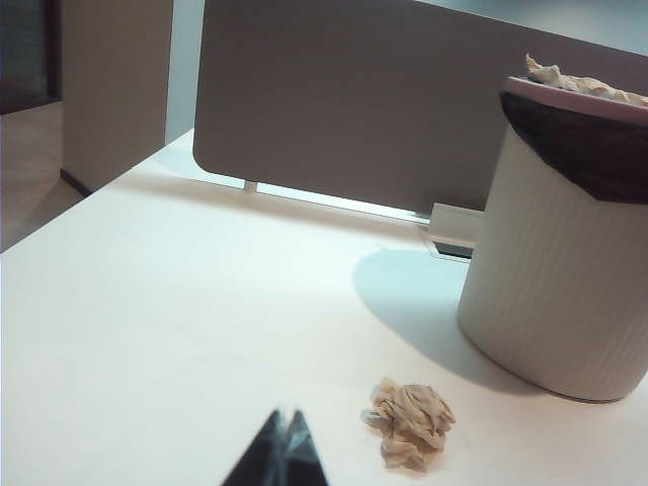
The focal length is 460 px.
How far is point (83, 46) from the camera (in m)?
2.222
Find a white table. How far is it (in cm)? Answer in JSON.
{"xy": [153, 334], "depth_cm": 40.0}
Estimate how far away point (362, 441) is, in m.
0.336
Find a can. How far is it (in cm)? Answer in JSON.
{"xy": [558, 262], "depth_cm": 39.6}
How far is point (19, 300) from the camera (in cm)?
40.7
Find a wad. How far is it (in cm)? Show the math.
Position in the image: (410, 423)
Edges: (365, 419), (446, 433)
Size in pixels = √((446 − 365)² + (433 − 419)²) = 82 px
Real size ≈ 6.1 cm
Depth = focal length × real size / size in pixels = 460 × 6.1 / 82 = 34.2 cm
